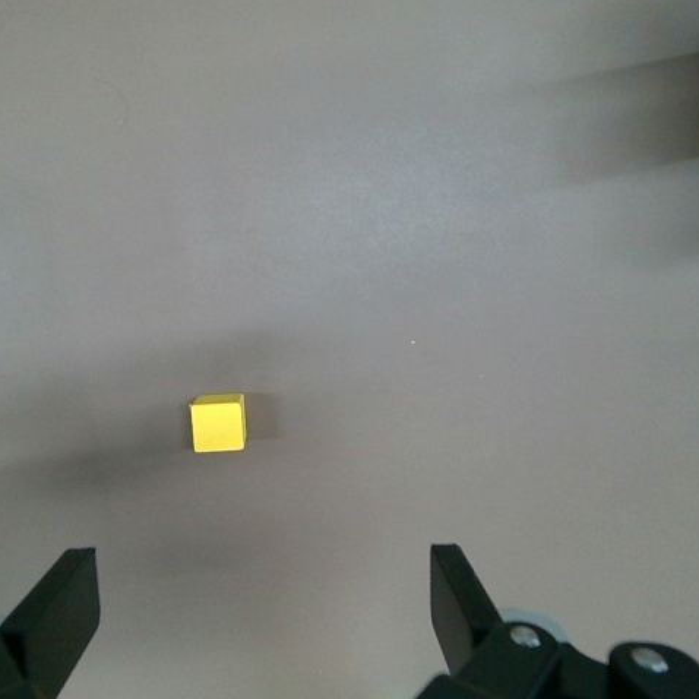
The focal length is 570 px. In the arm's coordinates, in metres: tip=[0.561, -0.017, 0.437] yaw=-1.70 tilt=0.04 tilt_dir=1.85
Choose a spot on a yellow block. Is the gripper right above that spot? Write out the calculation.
Yellow block: at (218, 424)
Where the gripper would land: (304, 351)
Gap right in the picture ≈ -0.084 m
Gap up in the picture ≈ -0.065 m
Picture right, in the arm's axes = (cos(yaw), sin(yaw)) = (cos(-1.70), sin(-1.70)) = (-0.129, -0.992)
Picture up, in the arm's axes = (-sin(yaw), cos(yaw)) = (0.992, -0.129)
Move = gap right × picture right + gap up × picture up = -0.084 × (-0.129, -0.992) + (-0.065) × (0.992, -0.129) = (-0.054, 0.092) m
Goal = tip + move = (0.561, -0.017) + (-0.054, 0.092) = (0.507, 0.075) m
Length of the move = √((-0.054)² + 0.092²) = 0.107 m
Lined up (within 0.02 m)? 0.107 ≥ 0.02, so no
